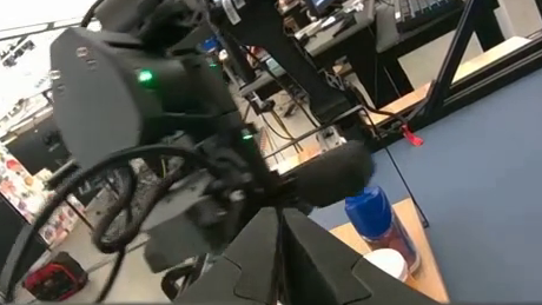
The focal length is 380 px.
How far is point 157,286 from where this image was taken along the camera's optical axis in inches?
101.13

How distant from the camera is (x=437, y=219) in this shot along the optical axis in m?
0.51

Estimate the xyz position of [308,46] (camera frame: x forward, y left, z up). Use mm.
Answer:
(1179, -111, 323)

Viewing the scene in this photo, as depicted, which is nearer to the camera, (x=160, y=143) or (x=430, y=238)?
(x=160, y=143)

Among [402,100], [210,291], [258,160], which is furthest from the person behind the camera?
[402,100]

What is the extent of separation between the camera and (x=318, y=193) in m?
0.25

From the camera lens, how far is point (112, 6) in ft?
0.88

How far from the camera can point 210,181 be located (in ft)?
0.76

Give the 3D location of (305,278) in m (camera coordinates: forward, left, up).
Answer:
(0.077, -0.007, -0.026)

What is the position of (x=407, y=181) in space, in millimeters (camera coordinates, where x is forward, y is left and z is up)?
(615, -213, -47)

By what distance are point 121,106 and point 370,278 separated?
174 mm

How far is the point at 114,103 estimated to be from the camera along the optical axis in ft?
0.67

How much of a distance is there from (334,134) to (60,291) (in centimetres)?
348.5

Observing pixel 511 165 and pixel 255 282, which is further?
pixel 511 165

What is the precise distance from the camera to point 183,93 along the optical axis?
228 millimetres

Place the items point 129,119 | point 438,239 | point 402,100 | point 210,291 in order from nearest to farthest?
point 210,291, point 129,119, point 438,239, point 402,100

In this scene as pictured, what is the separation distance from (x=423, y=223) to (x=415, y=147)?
207 mm

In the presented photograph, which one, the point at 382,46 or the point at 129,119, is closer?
the point at 129,119

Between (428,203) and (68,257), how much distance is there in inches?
142.53

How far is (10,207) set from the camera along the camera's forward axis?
382.5 centimetres

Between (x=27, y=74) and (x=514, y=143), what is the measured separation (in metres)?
4.49

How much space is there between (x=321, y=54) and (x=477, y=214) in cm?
73.3

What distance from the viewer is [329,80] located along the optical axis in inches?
25.68
